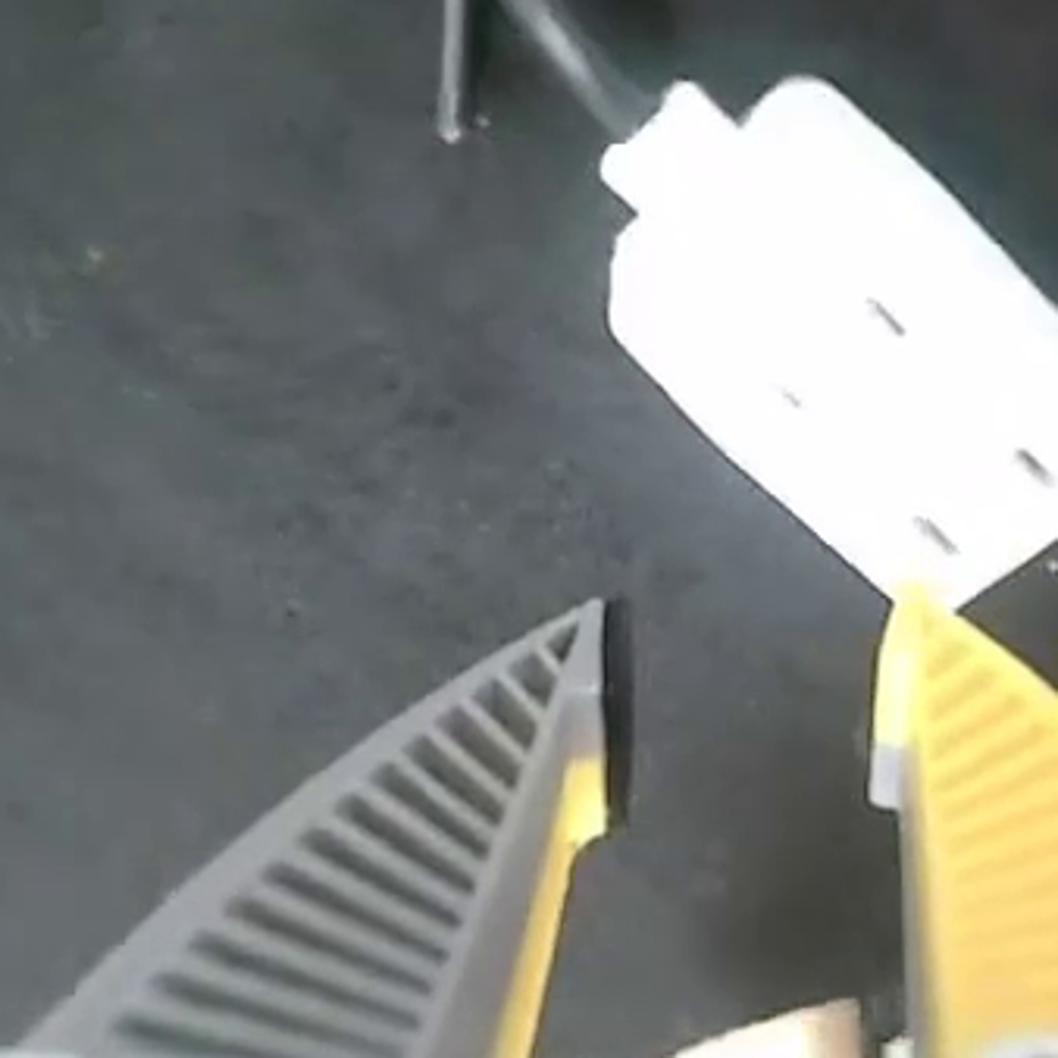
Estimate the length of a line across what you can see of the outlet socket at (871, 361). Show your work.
Actual size ~ 5.9 cm
Edge pixels: (648, 122), (1045, 548)
Apparent size = sqrt((1045 - 648)**2 + (548 - 122)**2) = 582 px
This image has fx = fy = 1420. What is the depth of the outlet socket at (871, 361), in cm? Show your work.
Depth = focal length * actual size / apparent size = 1420 * 5.9 / 582 = 14.4 cm
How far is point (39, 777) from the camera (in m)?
0.183
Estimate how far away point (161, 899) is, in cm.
19.4
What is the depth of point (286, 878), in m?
0.093
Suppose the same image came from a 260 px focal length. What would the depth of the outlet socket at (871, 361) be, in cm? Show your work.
Depth = focal length * actual size / apparent size = 260 * 5.9 / 582 = 2.6 cm
